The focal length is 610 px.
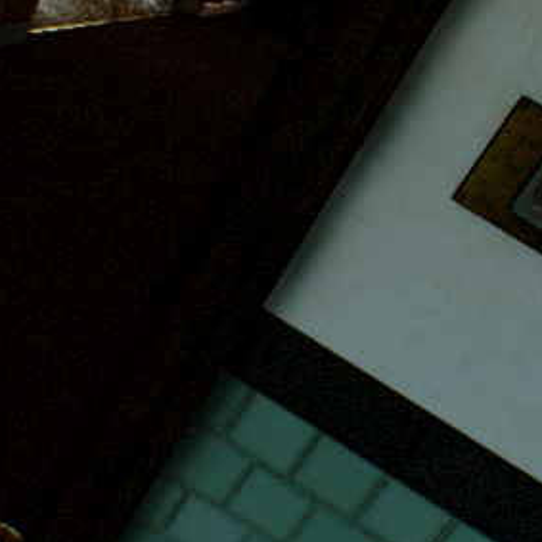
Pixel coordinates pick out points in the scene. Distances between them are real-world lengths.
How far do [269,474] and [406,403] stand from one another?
0.36 meters

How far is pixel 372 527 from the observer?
1417mm

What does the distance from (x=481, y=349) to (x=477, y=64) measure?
1.74ft

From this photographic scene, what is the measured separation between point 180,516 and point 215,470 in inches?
6.5

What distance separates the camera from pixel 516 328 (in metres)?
1.12

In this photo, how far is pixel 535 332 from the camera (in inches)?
43.8

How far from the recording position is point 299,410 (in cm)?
134

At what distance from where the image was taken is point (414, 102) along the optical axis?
987 mm

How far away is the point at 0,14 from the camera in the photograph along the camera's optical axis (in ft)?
12.5

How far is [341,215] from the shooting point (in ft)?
3.67

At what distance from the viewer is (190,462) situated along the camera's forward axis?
1483mm

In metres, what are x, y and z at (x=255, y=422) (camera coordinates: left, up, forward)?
(0.02, -0.29, 1.38)

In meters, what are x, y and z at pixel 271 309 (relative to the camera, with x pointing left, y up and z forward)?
(-0.01, -0.06, 1.25)

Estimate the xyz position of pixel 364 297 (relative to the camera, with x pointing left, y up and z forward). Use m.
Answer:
(-0.18, -0.04, 1.18)

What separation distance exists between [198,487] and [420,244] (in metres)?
0.77

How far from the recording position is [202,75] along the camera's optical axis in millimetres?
5363

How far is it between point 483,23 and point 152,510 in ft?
4.20

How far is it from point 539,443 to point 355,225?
0.55m
